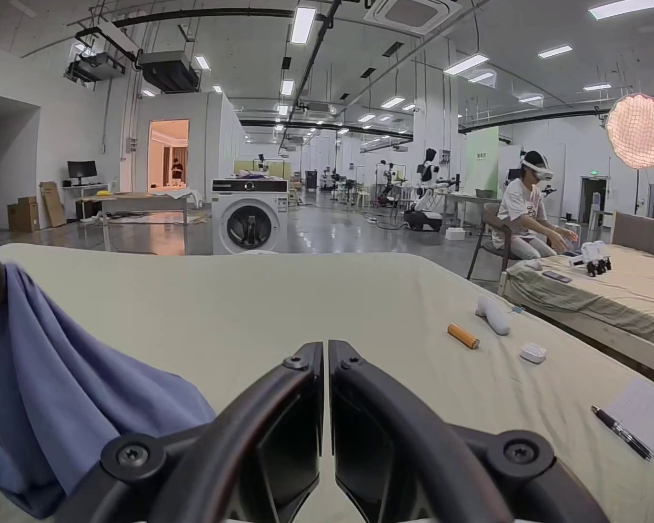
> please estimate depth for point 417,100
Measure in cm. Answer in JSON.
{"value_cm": 627.1}
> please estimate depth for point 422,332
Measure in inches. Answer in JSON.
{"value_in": 20.1}
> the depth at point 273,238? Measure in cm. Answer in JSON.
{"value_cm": 207.8}
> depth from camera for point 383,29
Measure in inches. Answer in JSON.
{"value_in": 208.7}
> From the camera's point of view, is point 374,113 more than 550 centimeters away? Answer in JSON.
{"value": true}
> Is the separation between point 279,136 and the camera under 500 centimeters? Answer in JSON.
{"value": false}
